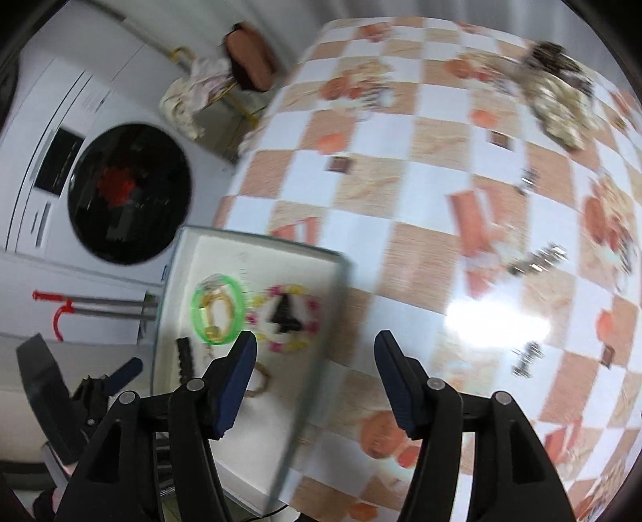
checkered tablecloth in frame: yes
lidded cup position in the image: not visible
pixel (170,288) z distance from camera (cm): 26.9
